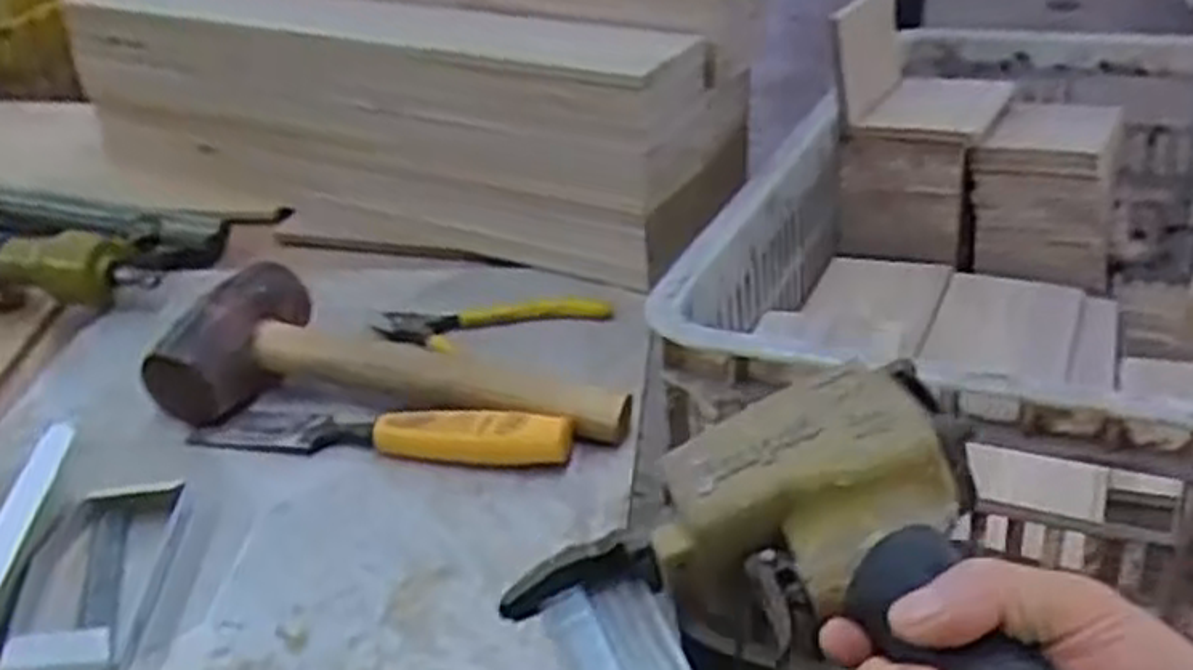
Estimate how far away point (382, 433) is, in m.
0.622
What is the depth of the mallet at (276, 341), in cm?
66.7
